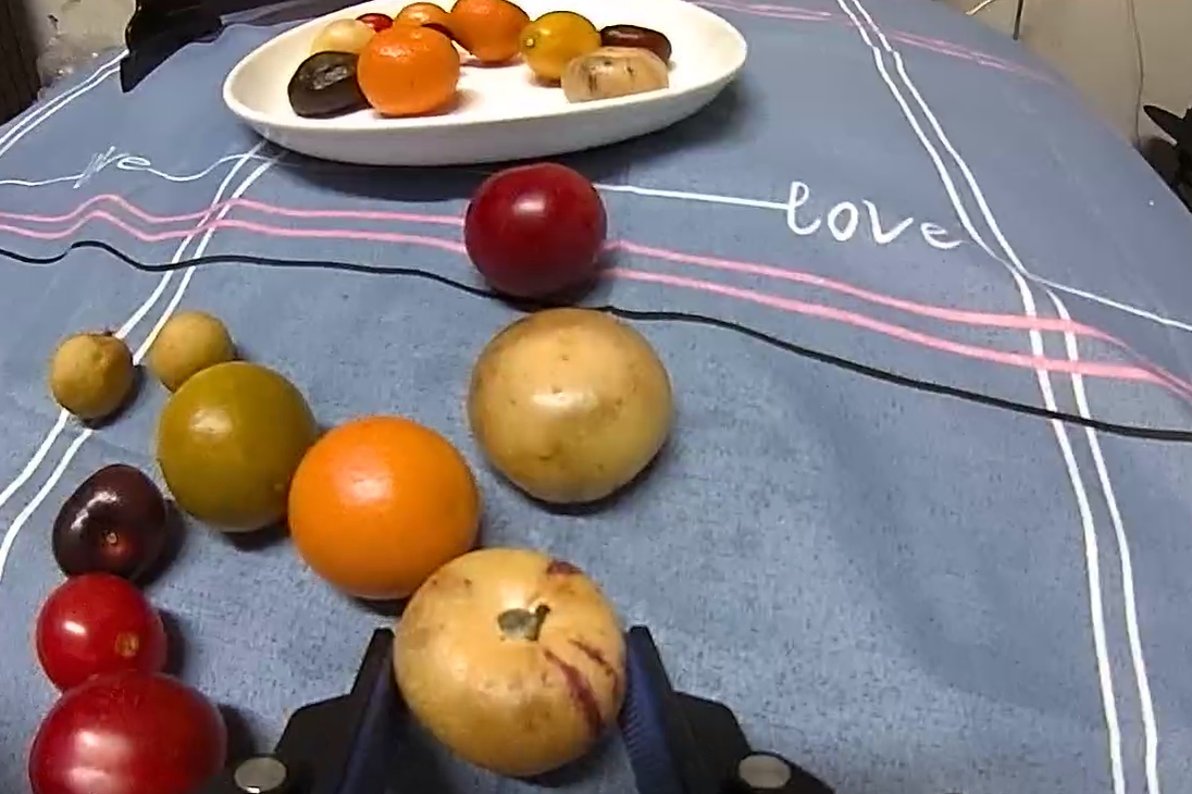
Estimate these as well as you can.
Input: Moving the large orange at pixel 382,501 which way, left or right, would make it more off-centre in the picture? Format: JSON
Output: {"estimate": "left"}
Input: If this photo were rotated 360 degrees, which side would the large orange at pixel 382,501 be on, right or left? Format: JSON
Output: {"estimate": "left"}
Input: If detections are sorted by top-left-origin y in descending order, which comes first, the small orange fruit at pixel 406,70 or the large orange at pixel 382,501? Format: JSON
Output: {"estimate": "the large orange"}
Input: If the small orange fruit at pixel 406,70 swapped spots with whatever lies at the centre of the frame, would the centre item head right or left? Format: JSON
Output: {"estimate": "left"}
